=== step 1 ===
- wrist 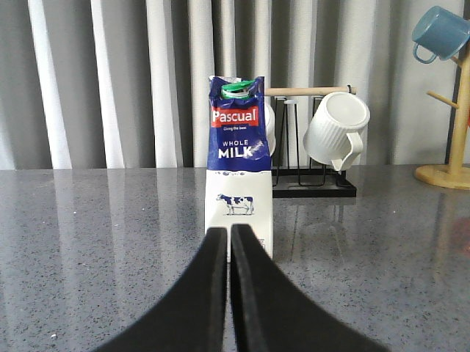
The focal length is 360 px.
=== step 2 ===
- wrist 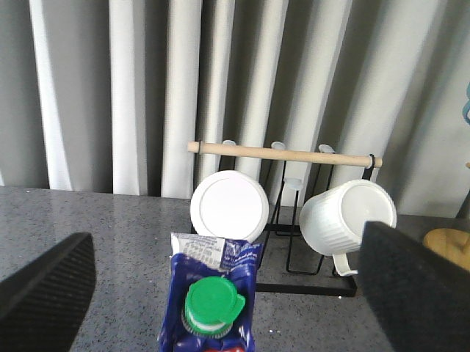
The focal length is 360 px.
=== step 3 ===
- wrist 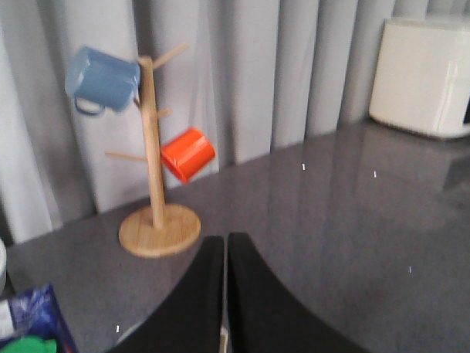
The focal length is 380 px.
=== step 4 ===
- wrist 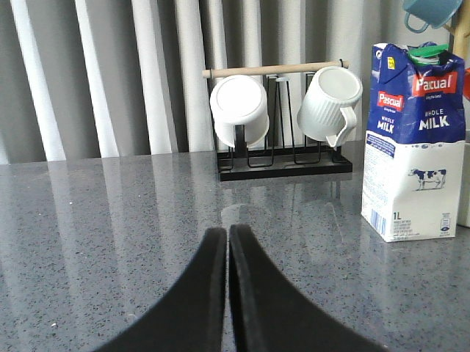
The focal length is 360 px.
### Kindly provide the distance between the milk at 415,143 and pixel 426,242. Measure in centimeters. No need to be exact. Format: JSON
{"result_cm": 11}

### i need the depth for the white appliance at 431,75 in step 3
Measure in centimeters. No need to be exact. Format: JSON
{"result_cm": 84}

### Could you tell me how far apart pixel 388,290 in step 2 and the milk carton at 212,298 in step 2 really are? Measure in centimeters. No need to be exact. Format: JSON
{"result_cm": 15}

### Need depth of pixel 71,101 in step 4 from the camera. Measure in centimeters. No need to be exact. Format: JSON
{"result_cm": 76}

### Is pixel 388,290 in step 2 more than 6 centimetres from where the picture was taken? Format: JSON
{"result": true}

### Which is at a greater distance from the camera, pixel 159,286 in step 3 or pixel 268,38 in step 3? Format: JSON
{"result": "pixel 268,38 in step 3"}

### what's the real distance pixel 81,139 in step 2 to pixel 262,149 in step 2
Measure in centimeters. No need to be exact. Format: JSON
{"result_cm": 32}

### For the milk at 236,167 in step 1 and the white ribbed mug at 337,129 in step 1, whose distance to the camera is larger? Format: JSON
{"result": "white ribbed mug"}

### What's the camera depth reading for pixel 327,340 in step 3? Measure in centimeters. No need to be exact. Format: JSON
{"result_cm": 6}

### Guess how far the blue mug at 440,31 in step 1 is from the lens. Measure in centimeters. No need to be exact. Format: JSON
{"result_cm": 61}

